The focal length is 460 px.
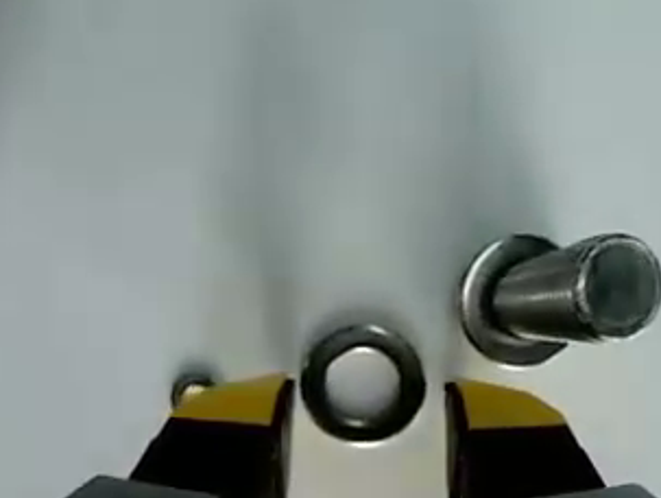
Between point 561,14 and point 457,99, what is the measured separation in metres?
0.058

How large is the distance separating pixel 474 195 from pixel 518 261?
2.7 centimetres

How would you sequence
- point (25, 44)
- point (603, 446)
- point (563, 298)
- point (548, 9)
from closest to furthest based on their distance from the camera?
point (563, 298) < point (603, 446) < point (548, 9) < point (25, 44)

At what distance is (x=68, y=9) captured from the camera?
0.536 feet

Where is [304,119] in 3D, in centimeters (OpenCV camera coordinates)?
(-0.8, -4.1, 14.2)

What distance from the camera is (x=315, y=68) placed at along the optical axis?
0.475ft

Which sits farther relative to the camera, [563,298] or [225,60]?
[225,60]

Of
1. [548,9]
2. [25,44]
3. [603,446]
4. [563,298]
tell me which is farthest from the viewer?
[25,44]

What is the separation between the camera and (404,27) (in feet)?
0.472

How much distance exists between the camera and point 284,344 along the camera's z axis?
13.3 centimetres

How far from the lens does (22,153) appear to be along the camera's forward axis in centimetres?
15.4

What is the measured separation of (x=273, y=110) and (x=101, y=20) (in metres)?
0.093

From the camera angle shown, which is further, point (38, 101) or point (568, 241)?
point (38, 101)

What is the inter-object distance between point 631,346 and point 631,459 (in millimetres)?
39

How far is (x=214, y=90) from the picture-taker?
5.81 inches

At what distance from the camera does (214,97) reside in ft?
0.483

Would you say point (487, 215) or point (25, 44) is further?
point (25, 44)

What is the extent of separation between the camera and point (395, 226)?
13.5 centimetres

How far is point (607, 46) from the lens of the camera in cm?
13.5

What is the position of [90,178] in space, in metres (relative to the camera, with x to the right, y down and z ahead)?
(-0.086, -0.023, 0.148)

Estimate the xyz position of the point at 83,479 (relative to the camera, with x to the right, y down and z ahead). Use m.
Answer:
(-0.086, 0.085, 0.133)

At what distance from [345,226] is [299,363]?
4.3cm

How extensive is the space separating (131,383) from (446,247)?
0.107 meters
